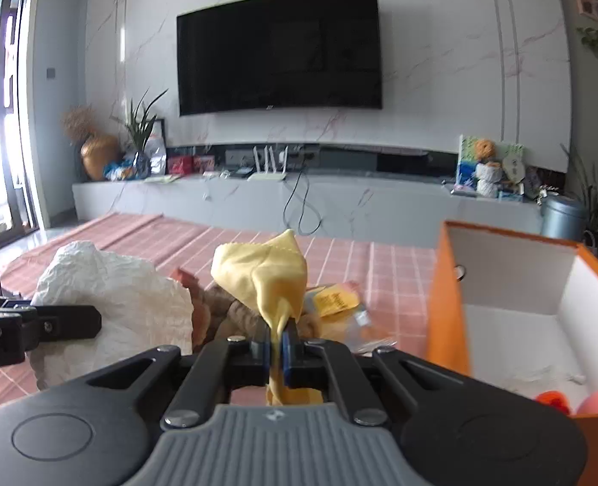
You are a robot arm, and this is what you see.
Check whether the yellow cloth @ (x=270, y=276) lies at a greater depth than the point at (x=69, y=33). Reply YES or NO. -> NO.
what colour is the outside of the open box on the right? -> the outside of the box is orange.
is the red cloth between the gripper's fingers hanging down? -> the cloth there is yellow, not red.
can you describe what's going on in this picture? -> a black gripper is in front of a table with a pink checked cover, with a few soft items and a packet lying on it and an open box to the right. behind it is a living room with a tv on a marble-look wall and a long low bench holding plants and small ornaments.
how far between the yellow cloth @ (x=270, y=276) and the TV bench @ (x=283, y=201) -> About 1.48 m.
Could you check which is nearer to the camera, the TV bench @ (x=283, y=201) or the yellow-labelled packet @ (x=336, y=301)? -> The yellow-labelled packet.
